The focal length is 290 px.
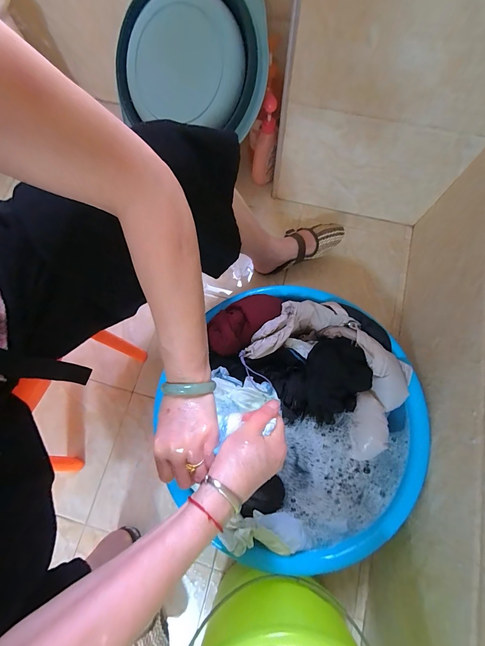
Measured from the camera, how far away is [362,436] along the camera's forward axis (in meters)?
0.512

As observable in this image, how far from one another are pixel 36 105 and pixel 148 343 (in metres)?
0.624

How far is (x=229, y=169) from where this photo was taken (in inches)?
15.69

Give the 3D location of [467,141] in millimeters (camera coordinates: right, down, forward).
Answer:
(448, -362, 572)

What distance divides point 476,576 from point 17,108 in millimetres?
657

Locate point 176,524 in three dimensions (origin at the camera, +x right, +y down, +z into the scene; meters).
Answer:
(-0.058, 0.177, 0.252)

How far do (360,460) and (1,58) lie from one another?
0.633 metres

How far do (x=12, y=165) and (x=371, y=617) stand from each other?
86.3 cm

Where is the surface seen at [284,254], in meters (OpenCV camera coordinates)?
(0.101, -0.167, 0.696)

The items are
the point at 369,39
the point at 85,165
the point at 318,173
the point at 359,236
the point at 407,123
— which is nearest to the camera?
the point at 85,165

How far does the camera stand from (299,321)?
22.23 inches

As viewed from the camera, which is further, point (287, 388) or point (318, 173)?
point (318, 173)

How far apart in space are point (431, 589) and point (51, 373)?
65.3 cm

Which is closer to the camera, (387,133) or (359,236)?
(387,133)

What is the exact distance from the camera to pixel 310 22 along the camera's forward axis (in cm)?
46.4

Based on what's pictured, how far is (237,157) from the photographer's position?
0.381 m

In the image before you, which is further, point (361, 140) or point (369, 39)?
point (361, 140)

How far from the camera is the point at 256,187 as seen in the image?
34.22 inches

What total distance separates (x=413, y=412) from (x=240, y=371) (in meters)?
0.332

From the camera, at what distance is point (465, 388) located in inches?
18.02

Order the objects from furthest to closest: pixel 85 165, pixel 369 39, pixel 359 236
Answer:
1. pixel 359 236
2. pixel 369 39
3. pixel 85 165

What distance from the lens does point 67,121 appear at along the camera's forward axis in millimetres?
194

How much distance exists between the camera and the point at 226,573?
2.005ft
